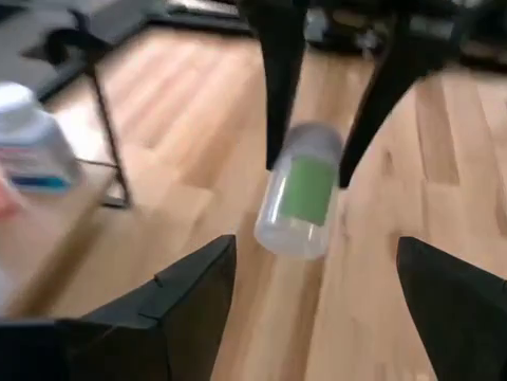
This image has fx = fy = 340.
[request] The green label seen at (307, 189) relative to the end effector axis, up/down, as seen from the wrist camera?
[reply] up: 0.4 cm
[request] The bottle seen at (17, 131) relative to the end effector axis, up/down, as seen from the wrist camera?
[reply] up: 1.2 cm
[request] How far in the gripper's pointing direction does the green label seen at (307, 189) lie beyond the fingertips?
[reply] around 5.0 cm
[request] In this picture, the bottle seen at (17, 131) is left of the gripper or right?
[reply] left
[request] how much further forward from the fingertips to the bottle seen at (17, 131)
[reply] around 15.8 cm
[request] How far is the green label seen at (307, 189) displaced sideways from the gripper fingers?
[reply] left: 0.3 cm
